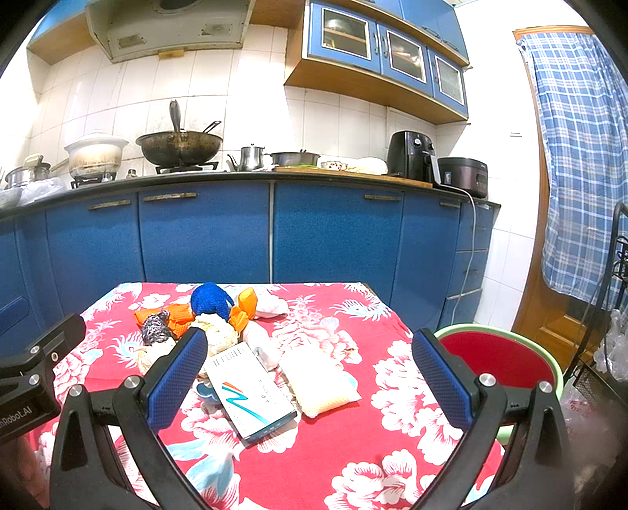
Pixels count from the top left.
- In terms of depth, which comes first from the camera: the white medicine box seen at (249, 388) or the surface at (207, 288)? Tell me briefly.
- It's the white medicine box seen at (249, 388).
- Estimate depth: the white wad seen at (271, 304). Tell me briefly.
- Roughly 33cm.
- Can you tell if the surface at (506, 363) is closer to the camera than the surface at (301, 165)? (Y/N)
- Y
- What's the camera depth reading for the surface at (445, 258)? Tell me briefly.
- Depth: 95cm.
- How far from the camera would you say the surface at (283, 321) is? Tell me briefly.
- It's 34cm away.
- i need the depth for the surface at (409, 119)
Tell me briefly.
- Roughly 125cm from the viewpoint.
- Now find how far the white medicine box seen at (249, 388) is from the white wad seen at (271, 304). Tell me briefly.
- Just about 17cm.
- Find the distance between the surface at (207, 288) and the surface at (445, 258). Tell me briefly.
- 98cm
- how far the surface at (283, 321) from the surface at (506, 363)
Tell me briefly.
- I'd say 41cm.
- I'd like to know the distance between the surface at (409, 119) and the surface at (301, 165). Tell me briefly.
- Around 96cm, point to point.
